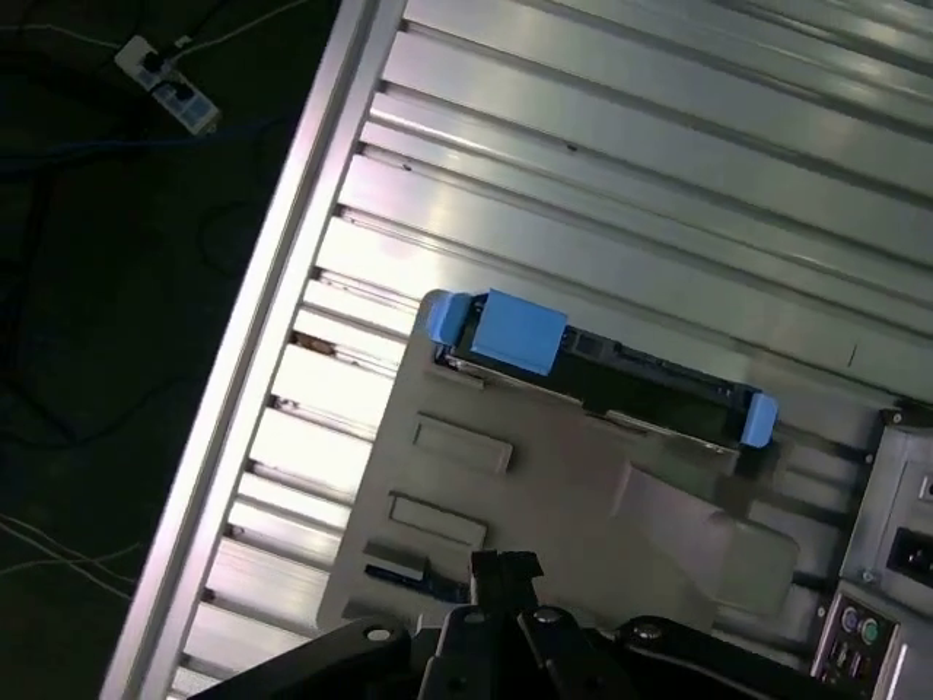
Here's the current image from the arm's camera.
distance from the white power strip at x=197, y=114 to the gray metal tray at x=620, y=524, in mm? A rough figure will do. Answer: 1184 millimetres
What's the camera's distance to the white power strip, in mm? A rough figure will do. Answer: 1152 millimetres
